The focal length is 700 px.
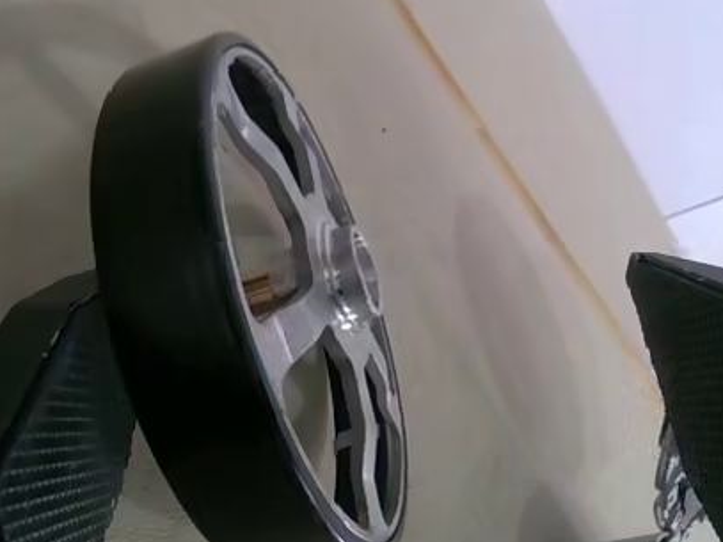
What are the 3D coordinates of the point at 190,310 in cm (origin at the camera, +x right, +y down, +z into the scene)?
(-1.9, 0.4, 7.4)

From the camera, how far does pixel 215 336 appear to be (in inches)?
2.93

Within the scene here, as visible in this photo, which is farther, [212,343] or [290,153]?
[290,153]

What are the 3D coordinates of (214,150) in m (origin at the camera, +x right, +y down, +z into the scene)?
(-0.018, -0.014, 0.081)

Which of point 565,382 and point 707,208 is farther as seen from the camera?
point 707,208

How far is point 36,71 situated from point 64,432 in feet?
0.22

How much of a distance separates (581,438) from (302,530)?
21.5 cm

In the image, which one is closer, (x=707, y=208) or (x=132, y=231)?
(x=132, y=231)

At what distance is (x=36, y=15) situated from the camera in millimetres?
111

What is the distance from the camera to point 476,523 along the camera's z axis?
0.601ft

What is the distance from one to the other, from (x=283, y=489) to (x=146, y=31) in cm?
9.8

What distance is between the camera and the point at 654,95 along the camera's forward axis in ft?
2.31

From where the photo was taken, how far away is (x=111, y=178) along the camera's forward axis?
3.09 inches

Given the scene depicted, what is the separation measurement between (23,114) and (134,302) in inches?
1.91

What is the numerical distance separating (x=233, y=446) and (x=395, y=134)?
16.2 cm

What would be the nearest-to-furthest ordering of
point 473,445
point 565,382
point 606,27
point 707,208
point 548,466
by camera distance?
point 473,445
point 548,466
point 565,382
point 606,27
point 707,208

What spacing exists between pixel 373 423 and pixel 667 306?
0.195ft

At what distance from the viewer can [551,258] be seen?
329mm

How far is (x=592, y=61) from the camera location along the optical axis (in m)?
0.69

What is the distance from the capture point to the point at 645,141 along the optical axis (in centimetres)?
74.7

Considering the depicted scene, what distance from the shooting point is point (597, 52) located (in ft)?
2.23

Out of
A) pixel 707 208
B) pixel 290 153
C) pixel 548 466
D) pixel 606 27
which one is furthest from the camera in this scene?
pixel 707 208

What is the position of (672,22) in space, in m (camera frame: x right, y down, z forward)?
(0.296, -0.237, 0.646)
